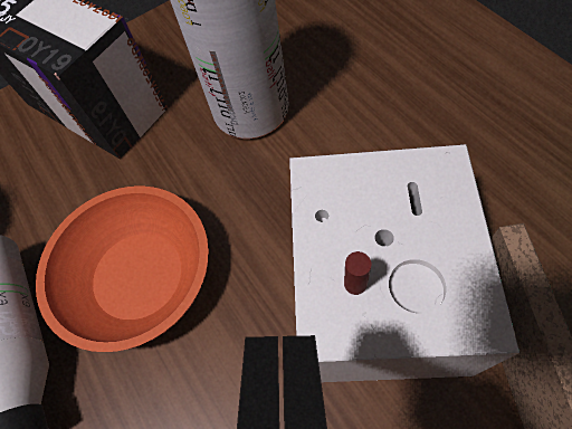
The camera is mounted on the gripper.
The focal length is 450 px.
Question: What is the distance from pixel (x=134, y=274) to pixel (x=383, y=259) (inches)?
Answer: about 6.0 in

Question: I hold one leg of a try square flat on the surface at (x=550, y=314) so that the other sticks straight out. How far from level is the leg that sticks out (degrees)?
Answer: about 90°

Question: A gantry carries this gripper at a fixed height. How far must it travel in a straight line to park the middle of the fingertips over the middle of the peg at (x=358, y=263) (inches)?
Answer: about 1.9 in

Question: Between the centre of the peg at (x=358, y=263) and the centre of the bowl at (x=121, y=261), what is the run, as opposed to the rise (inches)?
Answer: about 5.0 in

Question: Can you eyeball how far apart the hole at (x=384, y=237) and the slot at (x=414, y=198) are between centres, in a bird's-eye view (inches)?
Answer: about 0.9 in

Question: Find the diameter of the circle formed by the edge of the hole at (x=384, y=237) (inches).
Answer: about 0.3 in

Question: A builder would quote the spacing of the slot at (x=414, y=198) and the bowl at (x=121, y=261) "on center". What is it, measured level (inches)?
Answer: about 6.0 in

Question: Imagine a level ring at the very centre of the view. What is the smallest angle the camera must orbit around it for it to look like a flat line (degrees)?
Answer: about 62°

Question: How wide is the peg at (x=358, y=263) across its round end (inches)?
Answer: about 0.4 in

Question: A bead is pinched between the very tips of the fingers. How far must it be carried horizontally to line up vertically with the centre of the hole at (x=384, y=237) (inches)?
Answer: about 2.9 in

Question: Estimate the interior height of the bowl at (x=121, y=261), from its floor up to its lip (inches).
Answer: about 0.8 in

